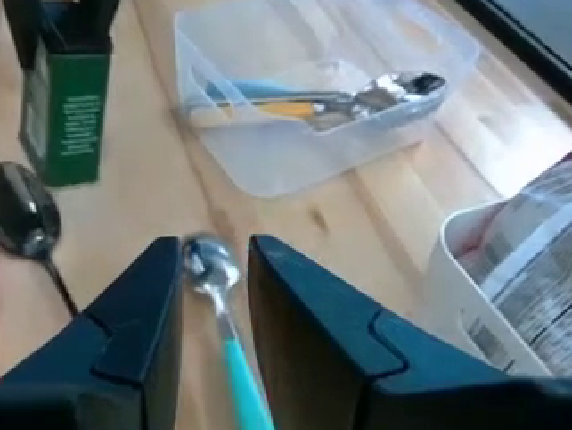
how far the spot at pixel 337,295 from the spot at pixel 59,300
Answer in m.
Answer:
about 0.286 m
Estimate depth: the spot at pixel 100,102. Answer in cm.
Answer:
about 26.3 cm
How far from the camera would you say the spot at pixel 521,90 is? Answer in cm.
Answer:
about 56.6 cm
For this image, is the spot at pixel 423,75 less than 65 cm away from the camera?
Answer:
yes
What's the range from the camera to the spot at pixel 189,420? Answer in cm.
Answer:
about 30.3 cm
